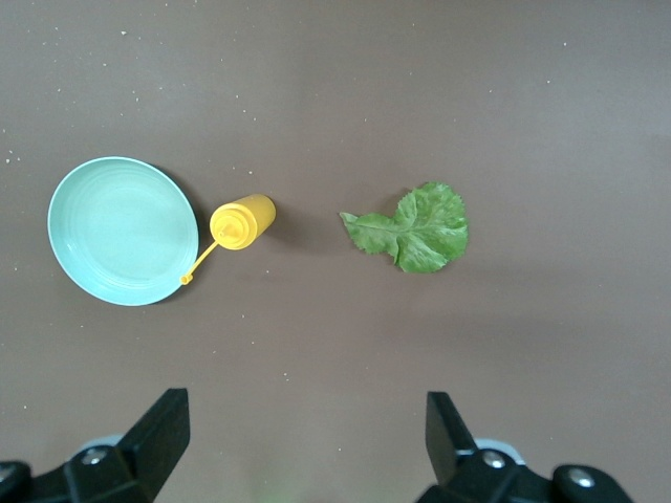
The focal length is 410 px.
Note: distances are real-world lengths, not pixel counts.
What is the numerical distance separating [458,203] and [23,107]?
577 mm

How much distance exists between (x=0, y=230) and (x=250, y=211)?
404 millimetres

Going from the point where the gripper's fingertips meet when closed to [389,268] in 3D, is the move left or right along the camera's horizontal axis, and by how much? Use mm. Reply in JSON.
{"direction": "right", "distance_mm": 81}

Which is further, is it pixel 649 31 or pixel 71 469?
pixel 649 31

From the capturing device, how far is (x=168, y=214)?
0.537 metres

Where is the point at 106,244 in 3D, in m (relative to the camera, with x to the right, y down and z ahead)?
(-0.317, -0.012, 0.551)

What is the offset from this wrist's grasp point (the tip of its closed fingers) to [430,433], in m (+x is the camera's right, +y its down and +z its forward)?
(0.043, 0.003, -0.022)

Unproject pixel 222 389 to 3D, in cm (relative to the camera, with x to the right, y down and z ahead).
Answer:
(-17.3, 20.4, 60.5)

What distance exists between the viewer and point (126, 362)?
1.962 feet

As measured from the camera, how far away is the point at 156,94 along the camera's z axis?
512 mm

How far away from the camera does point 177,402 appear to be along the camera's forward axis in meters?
0.139

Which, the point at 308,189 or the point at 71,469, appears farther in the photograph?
the point at 308,189

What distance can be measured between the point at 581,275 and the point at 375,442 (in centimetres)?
38.7

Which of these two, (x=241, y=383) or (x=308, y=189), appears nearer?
(x=308, y=189)

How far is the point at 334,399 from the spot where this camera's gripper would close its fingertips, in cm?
47.0

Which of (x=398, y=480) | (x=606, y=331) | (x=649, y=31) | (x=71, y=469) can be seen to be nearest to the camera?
(x=71, y=469)

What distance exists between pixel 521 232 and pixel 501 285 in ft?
0.256

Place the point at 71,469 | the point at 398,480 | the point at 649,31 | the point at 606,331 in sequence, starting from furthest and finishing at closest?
the point at 398,480
the point at 606,331
the point at 649,31
the point at 71,469

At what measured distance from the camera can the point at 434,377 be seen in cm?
59.5

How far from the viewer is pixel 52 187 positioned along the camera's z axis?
0.541m

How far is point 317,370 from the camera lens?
23.43 inches

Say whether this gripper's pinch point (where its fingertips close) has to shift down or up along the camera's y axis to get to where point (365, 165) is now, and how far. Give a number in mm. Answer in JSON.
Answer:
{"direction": "up", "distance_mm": 174}

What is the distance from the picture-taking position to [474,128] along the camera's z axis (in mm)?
515

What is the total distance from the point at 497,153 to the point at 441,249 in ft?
0.469

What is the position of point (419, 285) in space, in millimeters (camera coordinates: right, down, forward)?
(113, 45, 564)

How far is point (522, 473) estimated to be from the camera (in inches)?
3.98

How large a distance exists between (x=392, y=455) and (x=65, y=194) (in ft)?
1.956
